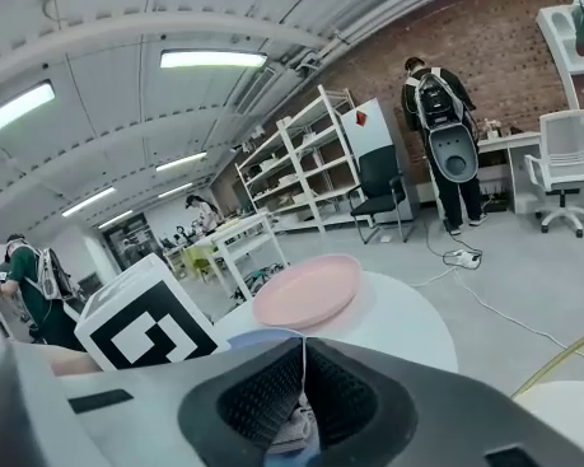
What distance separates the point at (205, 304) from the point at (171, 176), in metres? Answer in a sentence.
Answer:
It comes to 4.18 m.
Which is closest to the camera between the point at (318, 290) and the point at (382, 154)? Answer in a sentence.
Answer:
The point at (318, 290) is nearer.
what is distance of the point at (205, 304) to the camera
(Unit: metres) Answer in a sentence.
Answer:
I'd say 2.31 m.
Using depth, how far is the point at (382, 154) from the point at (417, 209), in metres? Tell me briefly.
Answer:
Roughly 0.88 m in a straight line.
